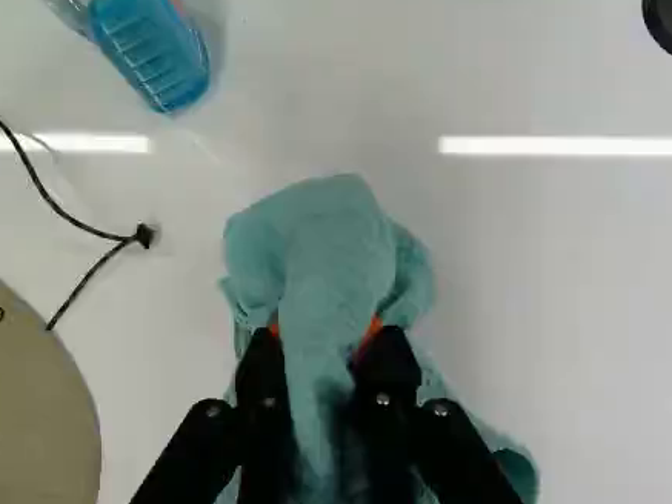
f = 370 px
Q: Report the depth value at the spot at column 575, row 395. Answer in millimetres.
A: 284 mm
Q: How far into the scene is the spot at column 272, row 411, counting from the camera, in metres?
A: 0.121 m
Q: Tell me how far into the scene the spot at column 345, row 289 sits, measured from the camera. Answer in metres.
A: 0.130 m
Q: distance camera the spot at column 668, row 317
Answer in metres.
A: 0.291 m
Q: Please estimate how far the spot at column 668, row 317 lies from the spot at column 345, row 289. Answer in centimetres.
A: 30.4 cm
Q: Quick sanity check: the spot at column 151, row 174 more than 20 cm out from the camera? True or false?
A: true
